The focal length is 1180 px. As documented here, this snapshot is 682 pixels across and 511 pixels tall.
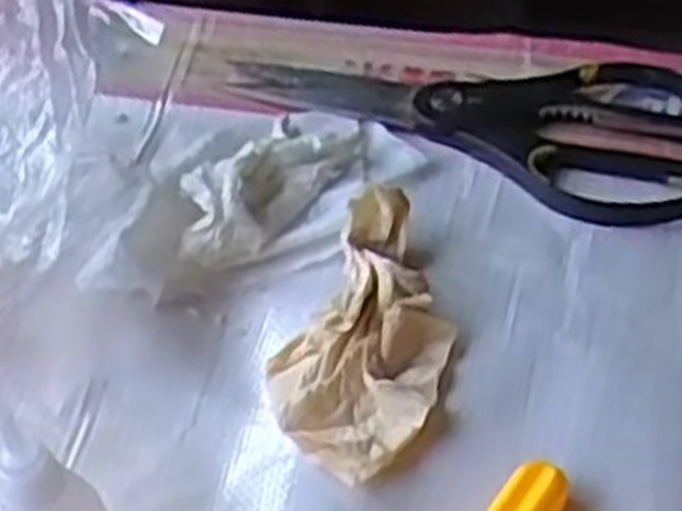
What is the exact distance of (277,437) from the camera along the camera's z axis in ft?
1.279

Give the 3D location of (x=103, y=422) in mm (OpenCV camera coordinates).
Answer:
(-83, 59, 412)

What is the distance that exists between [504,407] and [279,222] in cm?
12.2

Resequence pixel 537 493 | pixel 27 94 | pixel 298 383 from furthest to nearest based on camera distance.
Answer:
pixel 27 94 → pixel 298 383 → pixel 537 493

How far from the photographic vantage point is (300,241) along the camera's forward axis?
0.460 meters

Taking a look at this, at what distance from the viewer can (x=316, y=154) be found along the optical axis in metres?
0.486

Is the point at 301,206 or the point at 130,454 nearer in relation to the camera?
the point at 130,454

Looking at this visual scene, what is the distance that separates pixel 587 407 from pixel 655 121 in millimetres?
163

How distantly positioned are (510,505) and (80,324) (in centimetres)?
17.8

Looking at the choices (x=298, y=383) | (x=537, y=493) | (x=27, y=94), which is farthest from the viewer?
(x=27, y=94)

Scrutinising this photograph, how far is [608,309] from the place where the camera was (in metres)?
0.431

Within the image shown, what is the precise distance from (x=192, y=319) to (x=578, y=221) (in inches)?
6.13

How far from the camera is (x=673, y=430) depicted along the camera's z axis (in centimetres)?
38.8

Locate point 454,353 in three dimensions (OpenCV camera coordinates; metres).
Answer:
(0.040, 0.034, 0.414)

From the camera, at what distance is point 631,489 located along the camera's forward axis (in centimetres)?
37.3

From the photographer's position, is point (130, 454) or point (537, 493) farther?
point (130, 454)

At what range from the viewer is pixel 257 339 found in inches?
17.02

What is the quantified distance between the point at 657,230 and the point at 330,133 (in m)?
0.139

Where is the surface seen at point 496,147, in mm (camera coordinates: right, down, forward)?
(65, -45, 492)

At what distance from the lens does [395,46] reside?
1.877 ft

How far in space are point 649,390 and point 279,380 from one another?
12.8 centimetres

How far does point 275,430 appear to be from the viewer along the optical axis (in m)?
0.391

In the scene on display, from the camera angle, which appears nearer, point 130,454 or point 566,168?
point 130,454
